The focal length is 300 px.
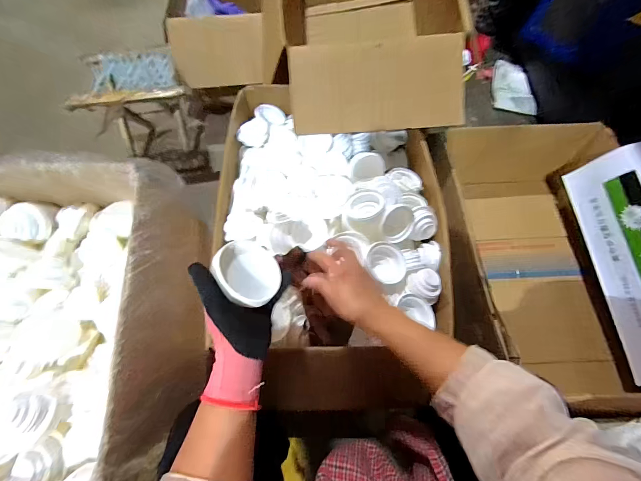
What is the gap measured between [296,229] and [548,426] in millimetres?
492

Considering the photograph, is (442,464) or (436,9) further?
(436,9)

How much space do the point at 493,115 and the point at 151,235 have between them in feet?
4.535

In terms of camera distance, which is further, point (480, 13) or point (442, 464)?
point (480, 13)

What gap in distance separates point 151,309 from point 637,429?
78.6 cm

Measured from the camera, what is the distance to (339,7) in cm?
108.3

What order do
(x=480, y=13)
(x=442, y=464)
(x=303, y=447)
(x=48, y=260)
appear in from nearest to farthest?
(x=442, y=464) < (x=48, y=260) < (x=303, y=447) < (x=480, y=13)

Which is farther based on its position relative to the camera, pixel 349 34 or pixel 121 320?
pixel 349 34

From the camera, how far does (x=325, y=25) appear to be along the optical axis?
43.75 inches

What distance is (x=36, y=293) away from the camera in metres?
0.603

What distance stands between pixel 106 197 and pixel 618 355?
127.2 centimetres

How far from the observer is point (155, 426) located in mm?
459

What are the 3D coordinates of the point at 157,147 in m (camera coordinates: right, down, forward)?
(-0.626, -0.356, 1.172)

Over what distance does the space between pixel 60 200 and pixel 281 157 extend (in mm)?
507

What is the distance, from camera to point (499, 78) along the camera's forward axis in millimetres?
1208

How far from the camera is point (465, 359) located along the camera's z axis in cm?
34.4

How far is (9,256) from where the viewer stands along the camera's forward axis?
632mm

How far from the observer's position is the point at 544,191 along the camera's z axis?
1.072m

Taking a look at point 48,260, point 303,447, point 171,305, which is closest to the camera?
point 171,305

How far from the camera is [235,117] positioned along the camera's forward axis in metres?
0.764

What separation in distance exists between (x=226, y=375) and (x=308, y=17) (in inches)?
48.14

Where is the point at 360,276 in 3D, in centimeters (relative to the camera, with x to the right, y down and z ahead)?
(5.6, 5.0, 43.0)

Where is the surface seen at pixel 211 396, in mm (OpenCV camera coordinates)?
(-114, 163, 319)
